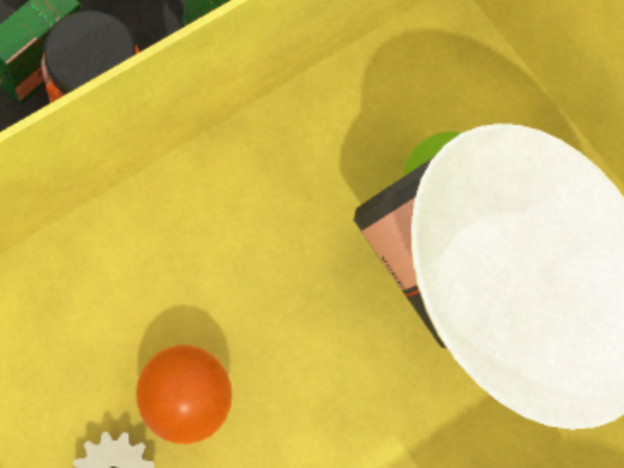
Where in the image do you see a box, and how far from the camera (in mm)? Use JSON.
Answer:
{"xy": [26, 42], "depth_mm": 653}

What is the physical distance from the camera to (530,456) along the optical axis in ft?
2.41

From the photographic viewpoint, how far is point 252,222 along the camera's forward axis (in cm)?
73.8

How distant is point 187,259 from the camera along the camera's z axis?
0.72 metres

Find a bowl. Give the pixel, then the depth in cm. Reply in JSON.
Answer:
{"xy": [539, 276], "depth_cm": 63.9}

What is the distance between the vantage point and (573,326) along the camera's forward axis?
2.096 feet

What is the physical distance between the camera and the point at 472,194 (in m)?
0.63

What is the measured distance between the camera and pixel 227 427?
700mm

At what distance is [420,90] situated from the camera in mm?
787

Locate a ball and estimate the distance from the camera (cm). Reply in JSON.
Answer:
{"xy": [184, 395], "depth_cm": 63.5}
